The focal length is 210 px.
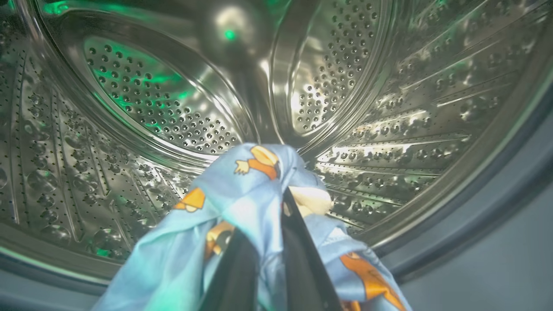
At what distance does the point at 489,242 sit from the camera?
0.376 ft

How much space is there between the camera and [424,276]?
0.133 m

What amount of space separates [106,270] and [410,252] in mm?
216

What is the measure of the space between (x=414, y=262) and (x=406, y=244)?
0.016 m

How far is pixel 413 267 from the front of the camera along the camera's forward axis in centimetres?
14.1

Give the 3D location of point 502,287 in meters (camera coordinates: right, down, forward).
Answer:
(0.114, 0.061, 0.100)

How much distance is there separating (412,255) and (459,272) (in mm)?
29

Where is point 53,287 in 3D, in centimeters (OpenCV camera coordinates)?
(-12.9, 6.9, 11.5)

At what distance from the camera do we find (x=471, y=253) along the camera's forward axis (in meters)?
0.119

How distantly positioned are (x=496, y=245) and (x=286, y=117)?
0.287 metres

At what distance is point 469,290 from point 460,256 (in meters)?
0.019

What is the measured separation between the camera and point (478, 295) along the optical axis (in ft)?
0.351

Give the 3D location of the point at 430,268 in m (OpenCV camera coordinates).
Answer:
(0.098, 0.065, 0.133)

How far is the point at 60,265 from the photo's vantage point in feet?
0.412

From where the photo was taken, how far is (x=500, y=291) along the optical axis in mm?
100

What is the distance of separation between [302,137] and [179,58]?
22.0cm

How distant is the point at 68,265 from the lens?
0.427 feet

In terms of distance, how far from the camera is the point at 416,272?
0.452 feet
